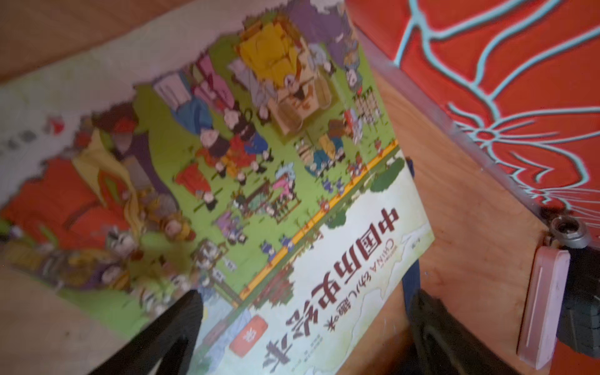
Operator: point x=529, y=50 or point x=172, y=99 nearer to camera
Robot: point x=172, y=99
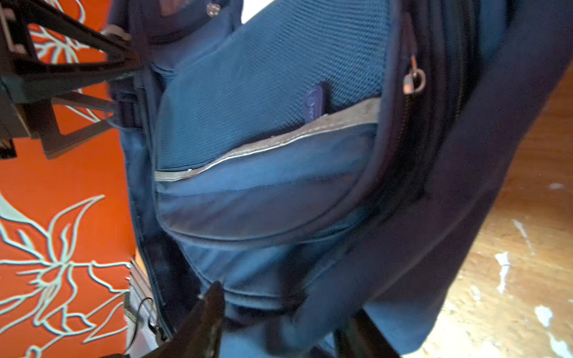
Operator: point x=52, y=54 or point x=71, y=20 nearer to camera
Robot: point x=71, y=20
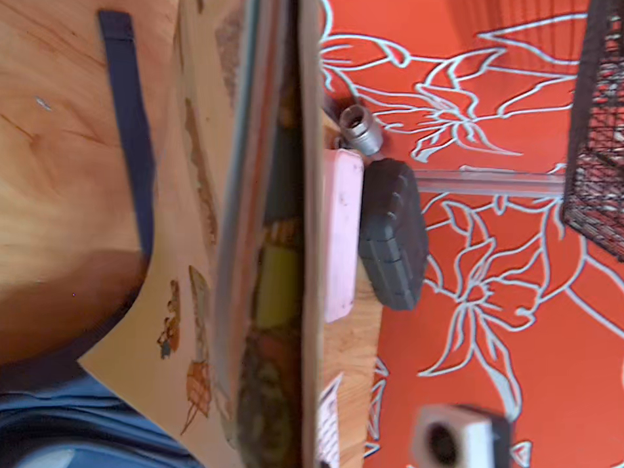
Operator: point x=620, y=316 or point x=71, y=326 nearer to camera
Robot: point x=71, y=326
